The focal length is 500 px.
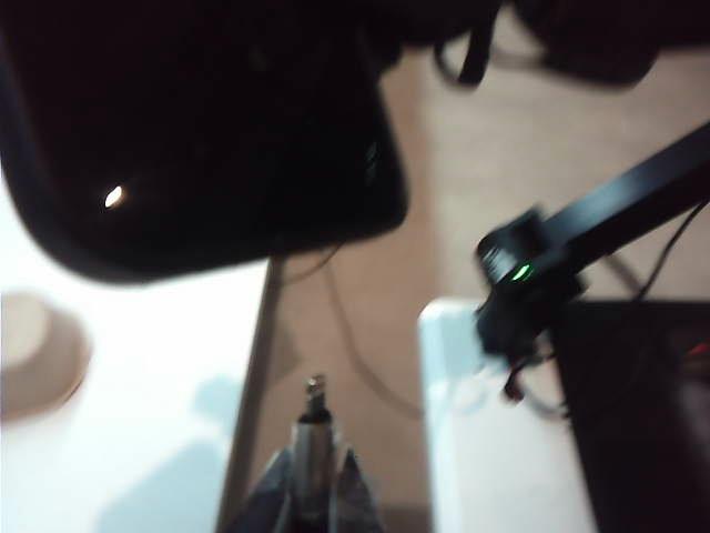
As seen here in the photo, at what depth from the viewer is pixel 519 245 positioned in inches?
16.75

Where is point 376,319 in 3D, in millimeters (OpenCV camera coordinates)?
(37, 156, 1525)

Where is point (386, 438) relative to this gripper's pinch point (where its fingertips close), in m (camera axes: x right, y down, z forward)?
(0.065, 0.392, 1.180)

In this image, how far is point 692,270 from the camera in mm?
1843

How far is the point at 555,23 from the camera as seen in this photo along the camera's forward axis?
0.252m

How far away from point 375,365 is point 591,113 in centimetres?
189.8

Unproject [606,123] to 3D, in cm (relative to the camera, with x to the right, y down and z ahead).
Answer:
(119.1, -71.0, 249.6)

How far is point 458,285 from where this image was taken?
1.655m

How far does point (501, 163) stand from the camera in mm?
2161

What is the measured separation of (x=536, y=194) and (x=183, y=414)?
1.877m

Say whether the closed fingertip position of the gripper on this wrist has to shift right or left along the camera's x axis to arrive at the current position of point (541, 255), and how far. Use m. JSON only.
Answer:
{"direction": "right", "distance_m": 0.156}

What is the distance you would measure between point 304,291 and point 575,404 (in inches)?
45.28

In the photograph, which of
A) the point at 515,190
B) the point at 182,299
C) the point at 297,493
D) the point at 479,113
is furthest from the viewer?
the point at 479,113

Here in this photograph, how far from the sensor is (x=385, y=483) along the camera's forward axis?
1.200 metres

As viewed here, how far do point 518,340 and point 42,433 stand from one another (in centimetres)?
42.4

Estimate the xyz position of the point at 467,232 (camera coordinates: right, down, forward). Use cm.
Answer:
(37.6, -12.9, 183.7)

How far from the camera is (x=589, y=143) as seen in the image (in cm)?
236.2

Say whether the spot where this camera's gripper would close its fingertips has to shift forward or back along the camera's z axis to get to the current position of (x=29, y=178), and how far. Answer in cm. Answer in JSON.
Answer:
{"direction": "back", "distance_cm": 3.5}

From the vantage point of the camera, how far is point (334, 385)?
4.471 ft

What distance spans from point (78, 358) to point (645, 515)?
0.506 metres

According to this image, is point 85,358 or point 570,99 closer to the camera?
point 85,358

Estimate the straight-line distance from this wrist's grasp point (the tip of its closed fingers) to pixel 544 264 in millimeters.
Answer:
353

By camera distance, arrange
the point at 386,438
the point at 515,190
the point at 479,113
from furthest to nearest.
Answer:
the point at 479,113 → the point at 515,190 → the point at 386,438

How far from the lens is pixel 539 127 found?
2400 millimetres

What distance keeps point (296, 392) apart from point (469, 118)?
1608mm

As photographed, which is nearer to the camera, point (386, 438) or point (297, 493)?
point (297, 493)

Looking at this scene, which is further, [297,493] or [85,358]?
[85,358]
